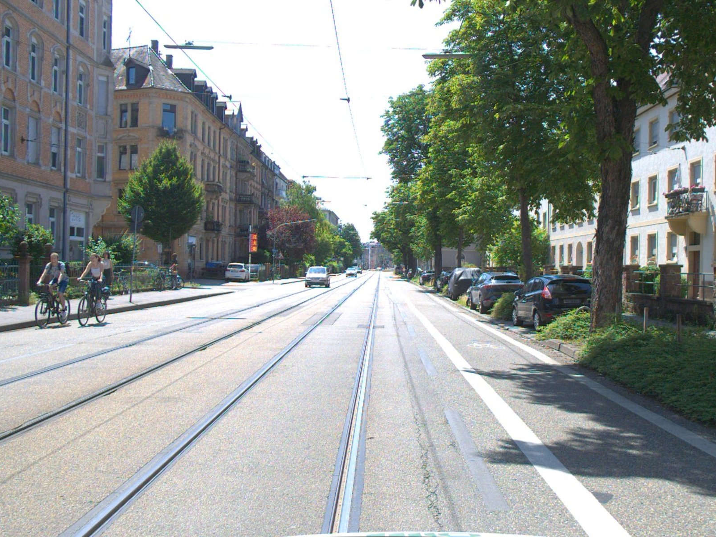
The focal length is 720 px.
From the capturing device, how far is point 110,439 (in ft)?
20.2

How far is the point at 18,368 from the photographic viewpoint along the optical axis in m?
10.3

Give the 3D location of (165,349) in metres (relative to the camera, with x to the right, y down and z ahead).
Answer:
(-3.37, 1.35, 12.84)

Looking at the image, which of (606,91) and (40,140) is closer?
(606,91)

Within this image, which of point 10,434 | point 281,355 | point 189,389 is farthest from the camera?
point 281,355

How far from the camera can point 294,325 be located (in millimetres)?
18398

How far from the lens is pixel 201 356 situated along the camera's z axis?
1182 cm

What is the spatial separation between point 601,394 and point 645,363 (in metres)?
1.33

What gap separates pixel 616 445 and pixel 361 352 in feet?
22.7

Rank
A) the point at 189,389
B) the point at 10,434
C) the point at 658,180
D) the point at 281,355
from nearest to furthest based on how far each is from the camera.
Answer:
the point at 10,434, the point at 189,389, the point at 281,355, the point at 658,180

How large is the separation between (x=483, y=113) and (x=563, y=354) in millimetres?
10905

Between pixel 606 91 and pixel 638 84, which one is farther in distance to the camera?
pixel 606 91

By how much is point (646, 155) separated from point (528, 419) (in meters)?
36.1

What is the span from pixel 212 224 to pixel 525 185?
51293 millimetres

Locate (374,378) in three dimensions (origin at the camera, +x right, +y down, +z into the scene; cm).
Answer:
(22, 144, 993)

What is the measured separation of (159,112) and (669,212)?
43734 mm

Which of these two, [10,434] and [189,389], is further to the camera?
[189,389]

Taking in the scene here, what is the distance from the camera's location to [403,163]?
55.9m

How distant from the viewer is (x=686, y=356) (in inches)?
358

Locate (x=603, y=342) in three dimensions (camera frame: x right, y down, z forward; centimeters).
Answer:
(412, 118, 1199)

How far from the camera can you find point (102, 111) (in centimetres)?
4415

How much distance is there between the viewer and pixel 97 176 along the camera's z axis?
144 feet

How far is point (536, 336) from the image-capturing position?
55.1 ft
